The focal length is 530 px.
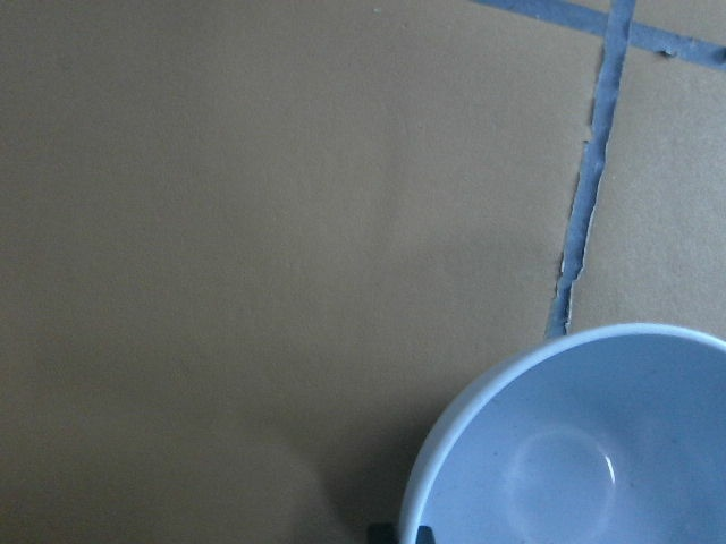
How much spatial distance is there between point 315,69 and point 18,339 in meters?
0.143

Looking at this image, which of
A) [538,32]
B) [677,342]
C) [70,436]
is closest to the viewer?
[677,342]

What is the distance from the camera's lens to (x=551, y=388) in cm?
17.9

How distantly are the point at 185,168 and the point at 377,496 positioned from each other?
13.9 centimetres

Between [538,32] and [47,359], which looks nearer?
[47,359]

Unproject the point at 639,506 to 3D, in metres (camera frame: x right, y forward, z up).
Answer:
(0.098, 0.186, -0.082)

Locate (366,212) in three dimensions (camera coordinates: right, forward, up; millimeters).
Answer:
(1, 196, 23)

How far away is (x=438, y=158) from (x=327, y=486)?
129 mm

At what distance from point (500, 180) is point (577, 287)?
0.051 meters

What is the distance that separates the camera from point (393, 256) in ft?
0.645

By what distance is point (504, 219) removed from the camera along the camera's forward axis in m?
0.201

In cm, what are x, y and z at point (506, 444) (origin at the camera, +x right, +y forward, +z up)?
(5.0, 18.4, -5.9)

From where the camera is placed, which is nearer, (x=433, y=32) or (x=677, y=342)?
(x=677, y=342)

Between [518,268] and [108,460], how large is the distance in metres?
0.165

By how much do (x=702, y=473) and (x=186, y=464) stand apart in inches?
6.98

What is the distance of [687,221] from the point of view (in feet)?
0.684

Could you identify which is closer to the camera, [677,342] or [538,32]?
[677,342]

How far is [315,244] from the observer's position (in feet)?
0.637

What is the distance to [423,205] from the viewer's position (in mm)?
198

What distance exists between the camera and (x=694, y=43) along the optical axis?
211mm

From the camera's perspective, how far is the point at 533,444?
0.612ft

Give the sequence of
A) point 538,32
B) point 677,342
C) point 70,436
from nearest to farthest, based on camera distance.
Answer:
point 677,342 → point 70,436 → point 538,32

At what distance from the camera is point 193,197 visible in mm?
190
